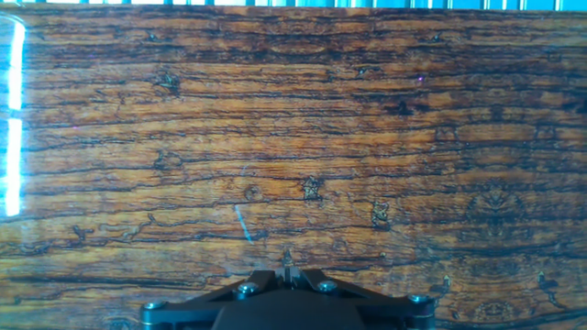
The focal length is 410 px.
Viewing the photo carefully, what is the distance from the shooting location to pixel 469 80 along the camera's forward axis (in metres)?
0.434

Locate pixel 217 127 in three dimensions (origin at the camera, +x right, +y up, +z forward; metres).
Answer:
(-0.079, 0.034, 0.417)

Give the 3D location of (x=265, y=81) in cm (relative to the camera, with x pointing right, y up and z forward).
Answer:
(-3.1, 8.1, 41.8)

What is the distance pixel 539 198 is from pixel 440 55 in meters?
0.187

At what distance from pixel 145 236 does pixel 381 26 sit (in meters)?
0.319

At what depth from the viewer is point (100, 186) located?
16.16 inches

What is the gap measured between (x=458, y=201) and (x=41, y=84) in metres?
0.434

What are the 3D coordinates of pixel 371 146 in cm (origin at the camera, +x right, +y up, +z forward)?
(7.9, 1.6, 42.9)

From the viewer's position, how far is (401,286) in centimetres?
43.9

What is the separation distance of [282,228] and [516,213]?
250mm

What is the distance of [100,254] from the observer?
0.413 meters

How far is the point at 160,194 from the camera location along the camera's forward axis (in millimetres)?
415

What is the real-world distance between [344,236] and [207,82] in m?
0.211

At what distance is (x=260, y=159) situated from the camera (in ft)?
1.382

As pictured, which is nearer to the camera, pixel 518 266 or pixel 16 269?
pixel 16 269

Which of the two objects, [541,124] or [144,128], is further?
[541,124]

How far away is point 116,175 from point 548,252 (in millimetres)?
459

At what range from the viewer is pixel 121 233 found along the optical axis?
41.4cm

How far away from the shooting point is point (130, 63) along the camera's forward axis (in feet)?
1.336

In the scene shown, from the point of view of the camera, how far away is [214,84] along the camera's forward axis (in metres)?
0.414
